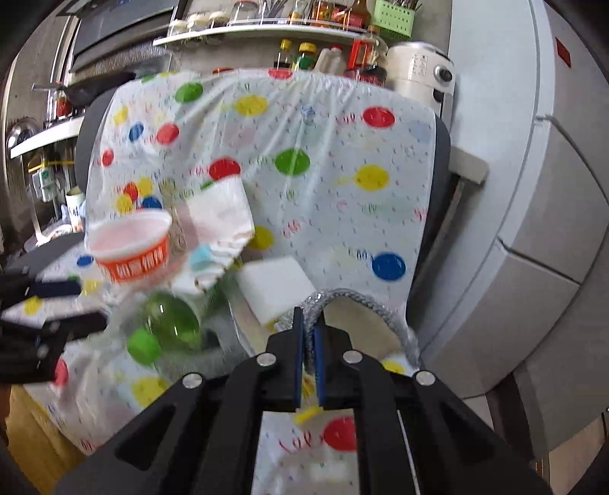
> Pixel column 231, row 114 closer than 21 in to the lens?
yes
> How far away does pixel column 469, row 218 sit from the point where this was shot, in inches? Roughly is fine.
about 17 in
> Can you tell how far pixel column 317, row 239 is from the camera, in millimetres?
about 348 mm
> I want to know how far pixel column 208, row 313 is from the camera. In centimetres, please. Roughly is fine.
about 22 cm
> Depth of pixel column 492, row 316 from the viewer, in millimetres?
about 384 mm
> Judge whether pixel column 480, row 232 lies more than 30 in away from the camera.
no
